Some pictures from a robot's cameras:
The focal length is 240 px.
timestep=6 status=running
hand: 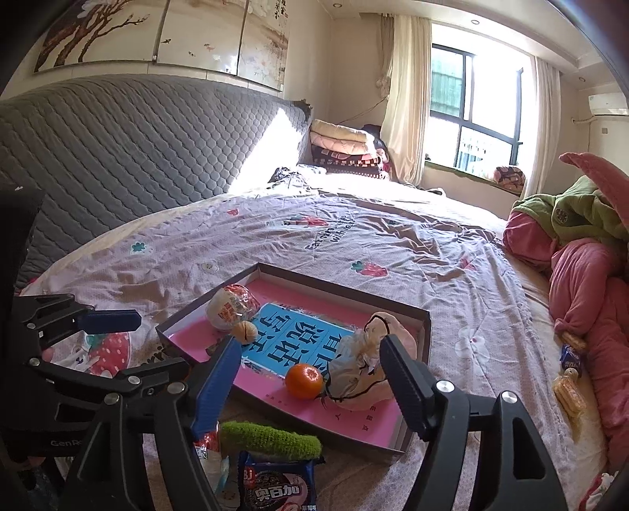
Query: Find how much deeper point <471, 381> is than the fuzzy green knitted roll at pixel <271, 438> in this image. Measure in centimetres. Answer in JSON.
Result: {"answer_cm": 9.8}
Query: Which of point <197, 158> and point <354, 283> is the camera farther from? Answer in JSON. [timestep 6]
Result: {"answer": "point <197, 158>"}
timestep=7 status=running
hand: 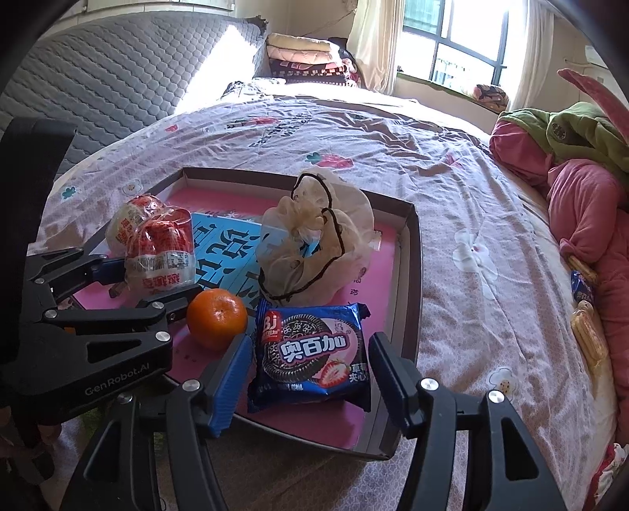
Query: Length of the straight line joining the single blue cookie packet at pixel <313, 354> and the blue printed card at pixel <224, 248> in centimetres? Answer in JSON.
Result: {"answer_cm": 13.6}
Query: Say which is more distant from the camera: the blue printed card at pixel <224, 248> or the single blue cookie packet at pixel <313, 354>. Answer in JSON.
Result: {"answer": "blue printed card"}
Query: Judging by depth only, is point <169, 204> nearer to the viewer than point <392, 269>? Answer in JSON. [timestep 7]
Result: {"answer": false}
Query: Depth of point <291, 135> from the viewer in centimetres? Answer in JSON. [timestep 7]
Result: {"answer_cm": 42.2}
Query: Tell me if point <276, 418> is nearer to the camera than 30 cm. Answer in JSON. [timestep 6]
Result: {"answer": true}
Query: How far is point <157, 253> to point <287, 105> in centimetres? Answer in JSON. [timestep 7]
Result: {"answer_cm": 70.0}
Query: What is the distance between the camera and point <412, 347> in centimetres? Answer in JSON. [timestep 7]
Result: {"answer_cm": 12.2}
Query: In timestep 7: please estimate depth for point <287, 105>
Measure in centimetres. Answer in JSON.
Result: {"answer_cm": 60.9}
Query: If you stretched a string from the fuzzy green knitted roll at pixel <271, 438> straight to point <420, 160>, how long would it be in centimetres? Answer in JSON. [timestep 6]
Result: {"answer_cm": 271.9}
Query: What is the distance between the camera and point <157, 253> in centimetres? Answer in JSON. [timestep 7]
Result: {"answer_cm": 12.9}
